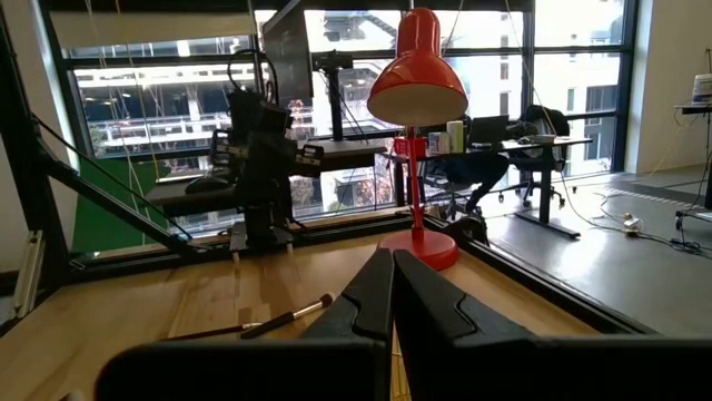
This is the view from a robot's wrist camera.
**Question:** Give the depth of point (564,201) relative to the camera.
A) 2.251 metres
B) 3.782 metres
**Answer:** B

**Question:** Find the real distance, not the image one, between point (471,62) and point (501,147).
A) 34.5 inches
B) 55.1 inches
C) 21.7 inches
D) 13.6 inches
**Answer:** B

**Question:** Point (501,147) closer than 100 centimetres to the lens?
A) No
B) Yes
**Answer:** A

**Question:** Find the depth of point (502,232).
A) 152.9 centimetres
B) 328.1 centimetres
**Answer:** B

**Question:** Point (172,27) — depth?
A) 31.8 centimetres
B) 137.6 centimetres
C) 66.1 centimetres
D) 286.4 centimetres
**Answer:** D

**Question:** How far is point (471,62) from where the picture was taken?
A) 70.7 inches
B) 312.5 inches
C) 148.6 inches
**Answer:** C

